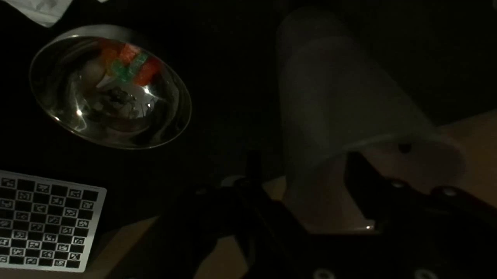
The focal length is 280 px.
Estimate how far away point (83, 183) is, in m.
0.42
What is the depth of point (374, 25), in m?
0.26
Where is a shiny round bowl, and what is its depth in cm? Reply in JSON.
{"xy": [126, 114], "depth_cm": 26.8}
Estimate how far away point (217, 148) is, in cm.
37.6
